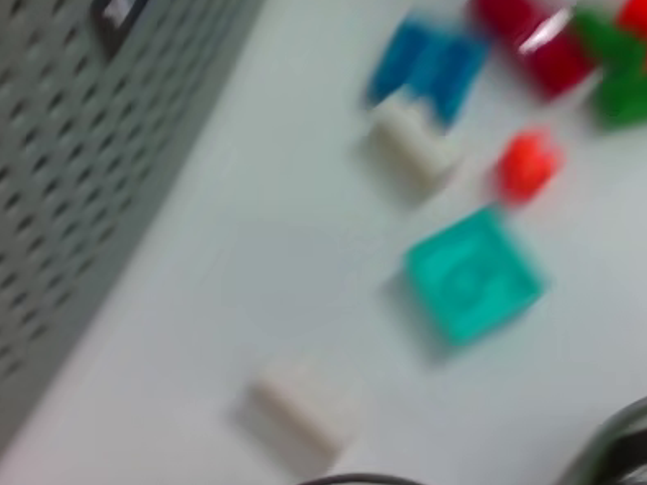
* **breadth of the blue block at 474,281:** 0.033 m
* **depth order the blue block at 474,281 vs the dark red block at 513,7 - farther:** The dark red block
